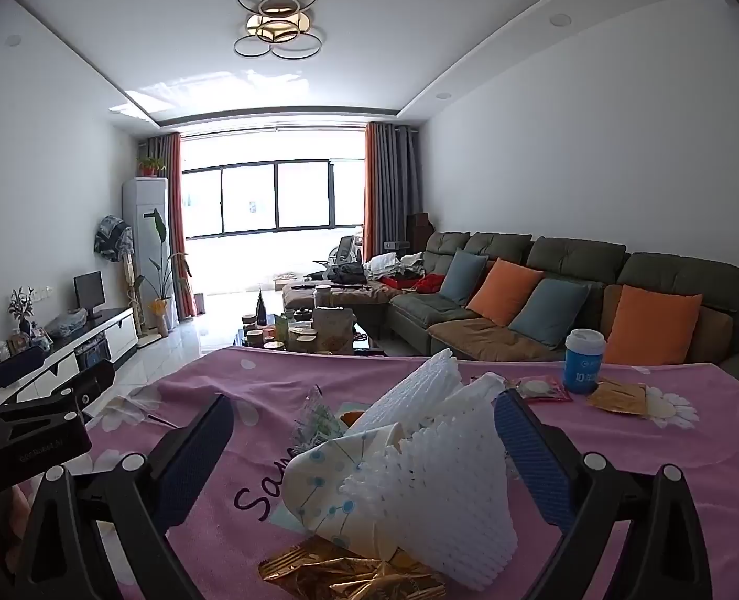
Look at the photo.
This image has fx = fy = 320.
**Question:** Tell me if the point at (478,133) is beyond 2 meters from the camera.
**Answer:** yes

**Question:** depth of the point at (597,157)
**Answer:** Roughly 1.41 meters.

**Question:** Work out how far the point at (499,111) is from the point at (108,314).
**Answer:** approx 3.78 meters

